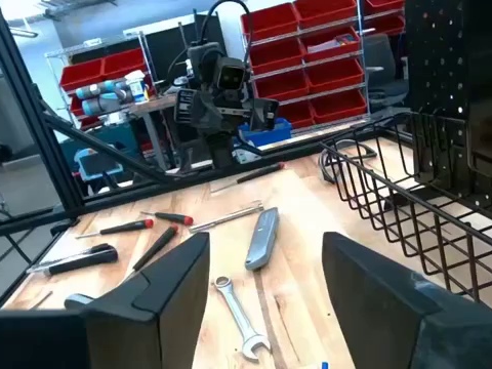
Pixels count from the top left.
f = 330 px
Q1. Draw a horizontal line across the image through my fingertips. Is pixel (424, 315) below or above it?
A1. In the image, pixel (424, 315) is below the fingertips.

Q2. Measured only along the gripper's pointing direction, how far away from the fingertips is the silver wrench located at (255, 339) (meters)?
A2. About 0.139 m, forward only.

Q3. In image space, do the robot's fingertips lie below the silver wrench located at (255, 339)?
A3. No.

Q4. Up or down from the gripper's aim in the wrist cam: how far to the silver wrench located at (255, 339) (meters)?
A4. Looks like 0.183 m down.

